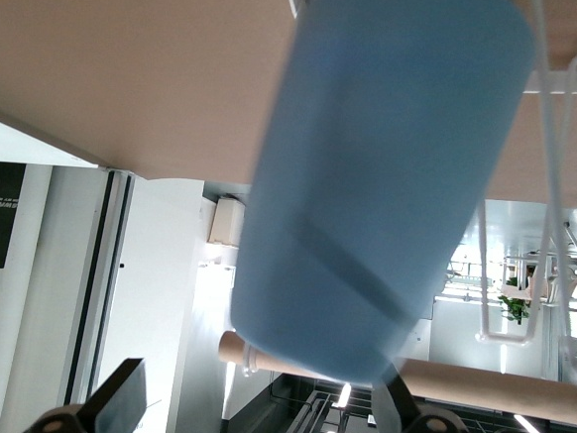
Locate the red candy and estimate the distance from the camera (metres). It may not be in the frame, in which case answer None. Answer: None
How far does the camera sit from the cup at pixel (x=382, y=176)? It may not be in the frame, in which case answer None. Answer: About 0.095 metres from the camera.
